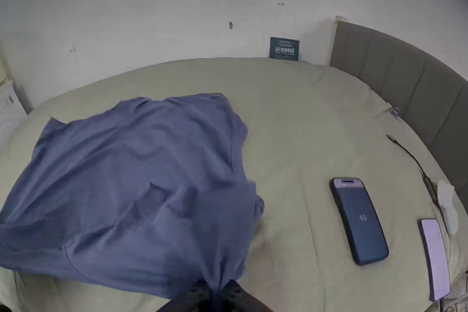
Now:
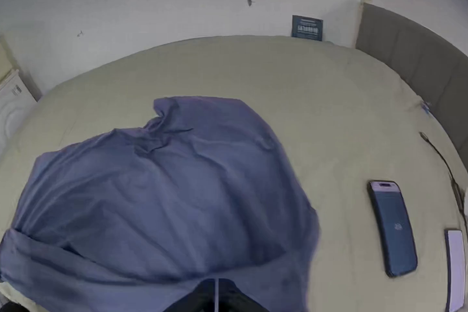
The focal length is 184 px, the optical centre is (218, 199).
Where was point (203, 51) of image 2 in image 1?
[185, 72]
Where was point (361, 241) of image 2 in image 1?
[325, 233]
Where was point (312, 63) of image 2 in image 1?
[284, 80]
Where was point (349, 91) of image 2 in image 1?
[317, 103]
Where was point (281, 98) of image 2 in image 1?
[250, 111]
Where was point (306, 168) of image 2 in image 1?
[268, 171]
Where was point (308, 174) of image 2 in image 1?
[271, 175]
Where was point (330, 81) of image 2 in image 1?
[299, 95]
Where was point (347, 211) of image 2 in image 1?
[309, 206]
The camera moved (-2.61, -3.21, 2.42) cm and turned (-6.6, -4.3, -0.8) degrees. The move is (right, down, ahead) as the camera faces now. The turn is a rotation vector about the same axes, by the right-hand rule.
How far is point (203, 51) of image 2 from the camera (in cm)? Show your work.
Match in image 1: (185, 72)
Lens distortion: too large to triangulate
Estimated depth ≈ 53.1 cm
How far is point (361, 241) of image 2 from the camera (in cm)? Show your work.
Match in image 1: (325, 233)
Lens distortion: too large to triangulate
Estimated depth ≈ 19.2 cm
